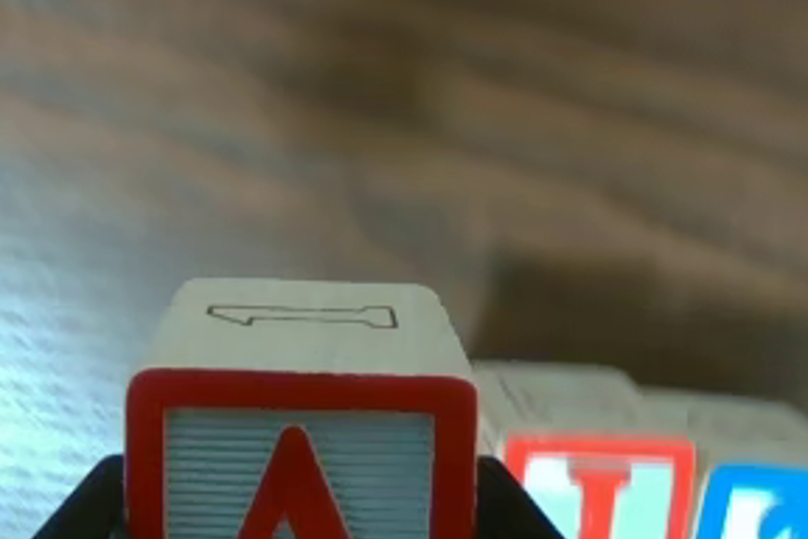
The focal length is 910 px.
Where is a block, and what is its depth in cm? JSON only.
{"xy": [298, 391], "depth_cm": 7.9}
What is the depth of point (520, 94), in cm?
15.7
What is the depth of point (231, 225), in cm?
15.9
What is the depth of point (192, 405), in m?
0.079
